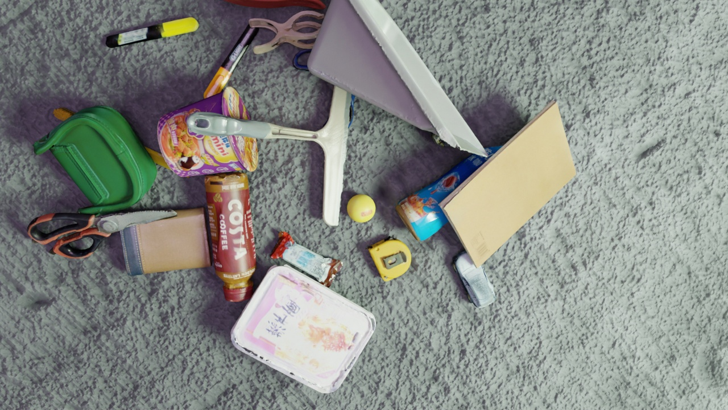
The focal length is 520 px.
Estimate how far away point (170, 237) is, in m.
0.708
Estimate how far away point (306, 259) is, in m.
0.738
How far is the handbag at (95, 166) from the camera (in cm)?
67.2
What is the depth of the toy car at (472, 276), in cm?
78.0
